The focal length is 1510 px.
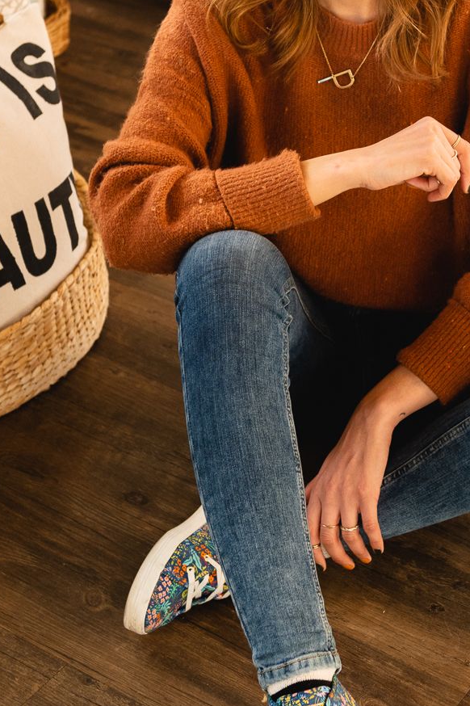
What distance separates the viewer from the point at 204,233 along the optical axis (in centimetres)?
153

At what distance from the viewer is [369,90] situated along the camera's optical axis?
1600 mm

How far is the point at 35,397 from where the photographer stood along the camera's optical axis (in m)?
2.08

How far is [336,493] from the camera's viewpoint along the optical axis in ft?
5.05

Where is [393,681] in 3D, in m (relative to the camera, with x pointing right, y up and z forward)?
(0.17, -0.35, 1.65)

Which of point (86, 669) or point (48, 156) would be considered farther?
point (48, 156)

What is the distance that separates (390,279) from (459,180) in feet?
0.61

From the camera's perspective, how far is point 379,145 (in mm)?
1483

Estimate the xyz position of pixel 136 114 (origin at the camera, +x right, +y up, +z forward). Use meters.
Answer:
(-0.11, 0.25, 1.60)

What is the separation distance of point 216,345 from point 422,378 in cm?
24

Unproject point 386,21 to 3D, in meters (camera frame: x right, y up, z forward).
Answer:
(0.16, 0.35, 1.57)

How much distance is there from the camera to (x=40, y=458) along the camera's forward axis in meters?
1.98

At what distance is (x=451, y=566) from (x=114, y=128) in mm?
1187

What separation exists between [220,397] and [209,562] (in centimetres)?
32

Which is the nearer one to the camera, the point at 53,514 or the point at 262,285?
the point at 262,285

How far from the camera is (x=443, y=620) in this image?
1.71 m

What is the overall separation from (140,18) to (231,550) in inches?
72.4

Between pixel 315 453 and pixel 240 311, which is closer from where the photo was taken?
pixel 240 311

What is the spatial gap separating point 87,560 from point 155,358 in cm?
42

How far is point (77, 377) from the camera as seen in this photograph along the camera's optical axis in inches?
83.5

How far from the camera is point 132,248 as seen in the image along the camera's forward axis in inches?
61.3
